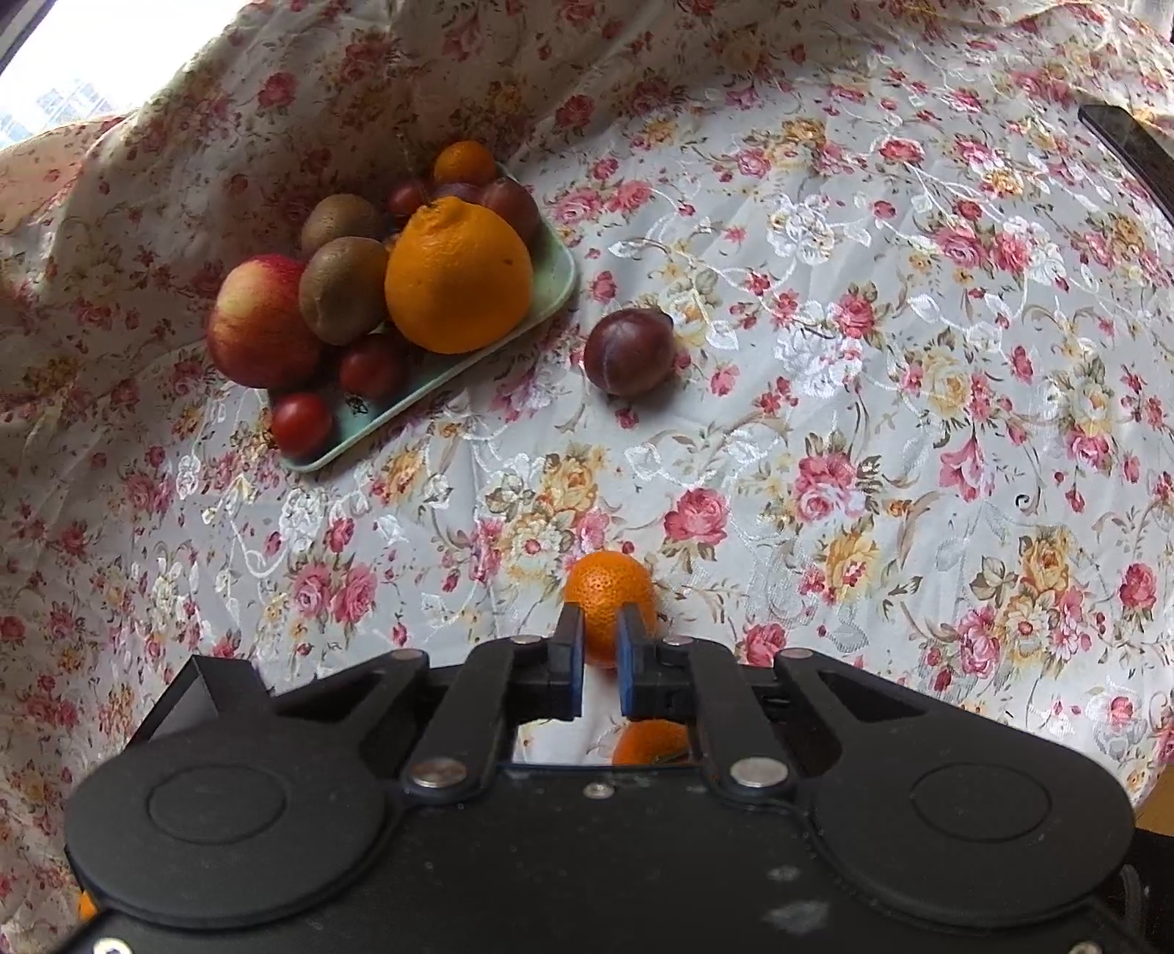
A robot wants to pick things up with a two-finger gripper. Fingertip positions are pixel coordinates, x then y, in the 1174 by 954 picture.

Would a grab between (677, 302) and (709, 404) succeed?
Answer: No

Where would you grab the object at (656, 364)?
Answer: [[631, 292], [637, 447]]

